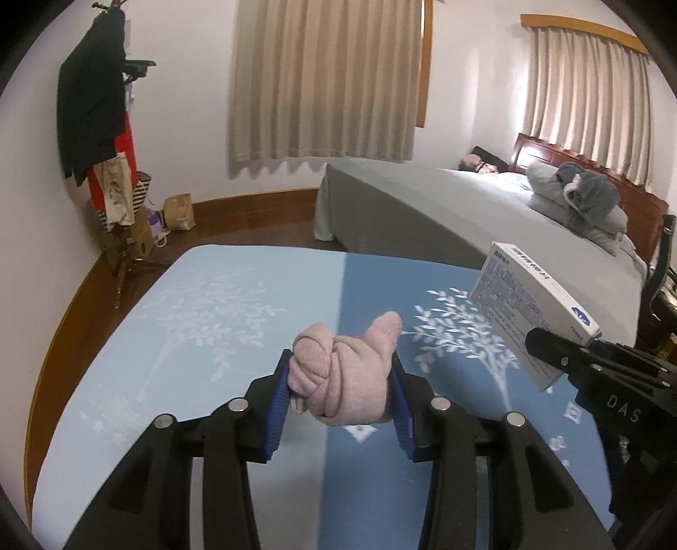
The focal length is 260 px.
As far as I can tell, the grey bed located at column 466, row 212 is 0.832 m from the camera.
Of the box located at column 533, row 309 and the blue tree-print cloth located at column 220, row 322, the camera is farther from the blue tree-print cloth.
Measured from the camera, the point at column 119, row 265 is 1.077 m away.
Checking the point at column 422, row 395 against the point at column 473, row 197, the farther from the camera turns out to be the point at column 473, row 197.
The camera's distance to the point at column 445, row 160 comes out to 2.320 m.
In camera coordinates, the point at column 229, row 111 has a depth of 1.385 m.
